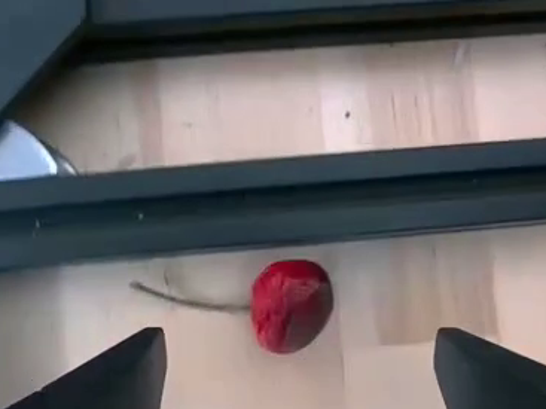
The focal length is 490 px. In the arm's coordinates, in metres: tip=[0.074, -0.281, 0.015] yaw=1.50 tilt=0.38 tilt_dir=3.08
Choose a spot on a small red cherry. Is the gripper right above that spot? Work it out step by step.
Small red cherry: pixel (290, 305)
Spot straight below the gripper: (309, 339)
Error right in the picture ≈ -0.005 m
Error up in the picture ≈ 0.009 m
Picture right, in the arm's axes = (cos(yaw), sin(yaw)) = (cos(1.50), sin(1.50)) = (0.071, 0.997)
Picture up, in the arm's axes = (-sin(yaw), cos(yaw)) = (-0.997, 0.071)
Move = error right * picture right + error up * picture up = -0.005 * (0.071, 0.997) + 0.009 * (-0.997, 0.071) = (-0.009, -0.004) m
New position = tip + move = (0.074, -0.281) + (-0.009, -0.004) = (0.065, -0.285) m
Length of the move = sqrt((-0.009)^2 + (-0.004)^2) = 0.010 m
Lined up (within 0.02 m)? 0.010 < 0.02, so yes
